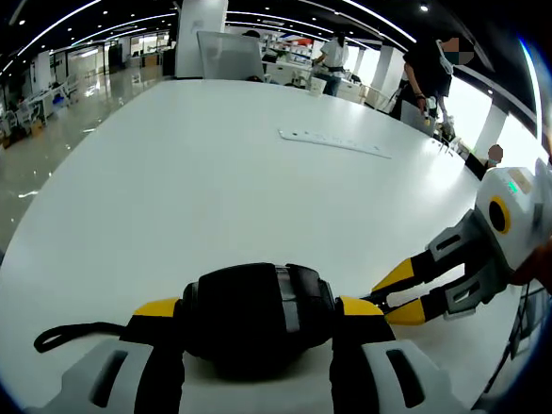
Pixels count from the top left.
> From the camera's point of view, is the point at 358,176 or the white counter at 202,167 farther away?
The point at 358,176.
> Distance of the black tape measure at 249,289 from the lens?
77 millimetres.
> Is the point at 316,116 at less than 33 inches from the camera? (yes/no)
Yes.
